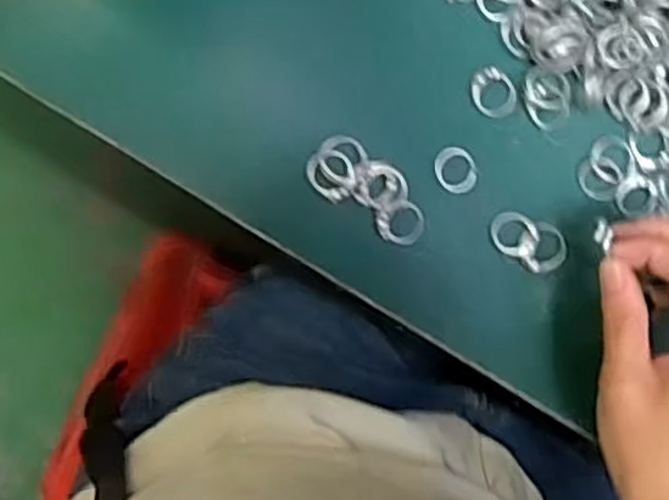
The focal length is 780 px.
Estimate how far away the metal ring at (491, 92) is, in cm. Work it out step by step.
Edges: (494, 65), (494, 119)
Actual size ≈ 2.6 cm
Apparent size = 119 - 65 = 54 px
Depth = focal length * actual size / apparent size = 780 * 2.6 / 54 = 37.6 cm
